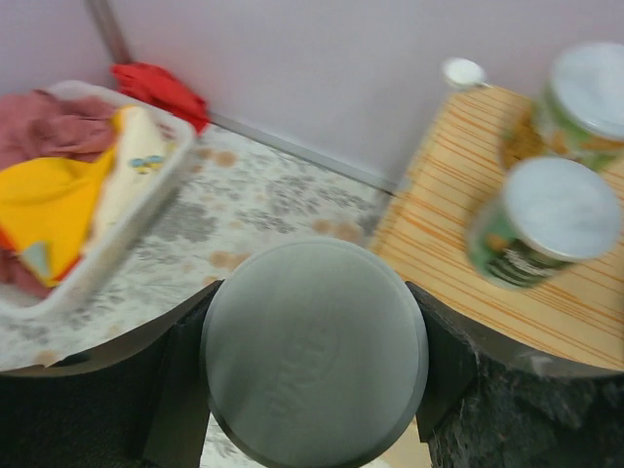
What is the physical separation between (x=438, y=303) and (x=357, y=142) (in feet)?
1.906

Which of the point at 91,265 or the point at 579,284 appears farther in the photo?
the point at 91,265

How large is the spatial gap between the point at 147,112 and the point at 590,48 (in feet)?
1.764

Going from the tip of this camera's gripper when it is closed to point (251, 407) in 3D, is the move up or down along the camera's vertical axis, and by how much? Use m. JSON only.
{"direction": "down", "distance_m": 0.026}

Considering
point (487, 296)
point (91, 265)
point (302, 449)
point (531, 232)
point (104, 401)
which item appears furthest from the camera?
point (91, 265)

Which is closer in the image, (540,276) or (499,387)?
(499,387)

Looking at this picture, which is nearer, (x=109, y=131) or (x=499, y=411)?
(x=499, y=411)

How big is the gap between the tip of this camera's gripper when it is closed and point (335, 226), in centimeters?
48.9

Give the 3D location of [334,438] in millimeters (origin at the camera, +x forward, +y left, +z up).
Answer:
(98, -5, -52)

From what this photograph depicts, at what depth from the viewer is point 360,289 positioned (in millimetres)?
109

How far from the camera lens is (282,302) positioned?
0.109 m

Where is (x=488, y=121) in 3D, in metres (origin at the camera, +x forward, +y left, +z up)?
(0.333, -0.152, 0.103)

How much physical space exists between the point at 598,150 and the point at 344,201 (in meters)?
0.437

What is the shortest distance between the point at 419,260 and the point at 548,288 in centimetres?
9.4

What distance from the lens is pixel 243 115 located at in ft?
2.393

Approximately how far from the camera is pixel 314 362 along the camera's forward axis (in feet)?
0.340

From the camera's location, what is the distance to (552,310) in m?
0.261

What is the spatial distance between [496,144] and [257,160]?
45.9 centimetres

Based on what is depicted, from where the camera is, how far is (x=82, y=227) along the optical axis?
503 millimetres

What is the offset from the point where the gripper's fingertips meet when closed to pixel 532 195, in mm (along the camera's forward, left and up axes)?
(75, -129, 44)

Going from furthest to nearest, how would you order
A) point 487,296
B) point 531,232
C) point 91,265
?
point 91,265
point 487,296
point 531,232

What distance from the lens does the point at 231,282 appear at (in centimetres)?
11.3

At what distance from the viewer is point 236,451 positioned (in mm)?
466

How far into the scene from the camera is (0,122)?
520 mm

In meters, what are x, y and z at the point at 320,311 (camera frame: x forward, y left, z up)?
(0.107, -0.001, -0.020)

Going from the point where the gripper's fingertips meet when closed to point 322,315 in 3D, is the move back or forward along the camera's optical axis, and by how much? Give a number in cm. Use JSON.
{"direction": "back", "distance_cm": 4.3}

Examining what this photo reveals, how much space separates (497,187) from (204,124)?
1.894ft
